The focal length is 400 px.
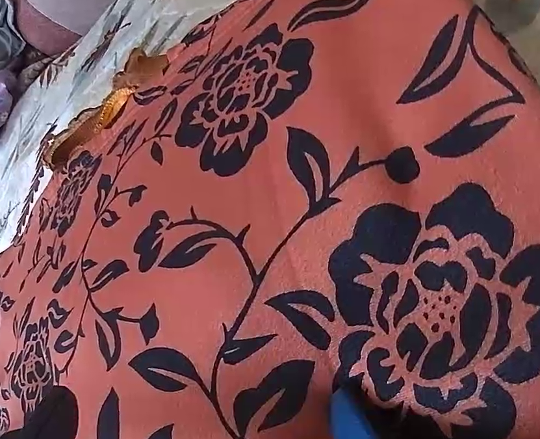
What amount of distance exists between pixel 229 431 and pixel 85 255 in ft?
0.469

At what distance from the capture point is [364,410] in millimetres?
87

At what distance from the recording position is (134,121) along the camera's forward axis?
0.783 ft

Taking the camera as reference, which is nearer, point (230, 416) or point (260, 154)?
point (230, 416)

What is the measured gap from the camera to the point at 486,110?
0.284ft

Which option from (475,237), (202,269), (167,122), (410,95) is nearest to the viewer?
(475,237)

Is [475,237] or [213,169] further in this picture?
[213,169]

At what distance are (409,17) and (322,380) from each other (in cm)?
11.4

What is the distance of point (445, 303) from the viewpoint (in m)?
0.085

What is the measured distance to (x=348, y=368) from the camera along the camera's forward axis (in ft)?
0.322

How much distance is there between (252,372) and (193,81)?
155 mm

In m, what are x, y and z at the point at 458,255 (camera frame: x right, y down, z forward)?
(0.044, 0.007, 0.086)

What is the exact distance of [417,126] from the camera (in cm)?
10.2

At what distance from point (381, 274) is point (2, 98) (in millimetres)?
783

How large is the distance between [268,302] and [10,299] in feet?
0.939

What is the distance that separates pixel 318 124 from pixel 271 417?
91 mm

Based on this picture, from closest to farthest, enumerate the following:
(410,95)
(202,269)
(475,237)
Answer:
(475,237)
(410,95)
(202,269)

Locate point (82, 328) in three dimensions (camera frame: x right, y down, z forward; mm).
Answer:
(-91, 52, 174)

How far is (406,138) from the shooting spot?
104mm

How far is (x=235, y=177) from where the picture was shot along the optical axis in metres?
0.146

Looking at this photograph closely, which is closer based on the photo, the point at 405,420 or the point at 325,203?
the point at 405,420

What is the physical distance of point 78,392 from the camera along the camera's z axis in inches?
6.43

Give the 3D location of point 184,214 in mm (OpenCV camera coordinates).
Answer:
(-34, -2, 157)
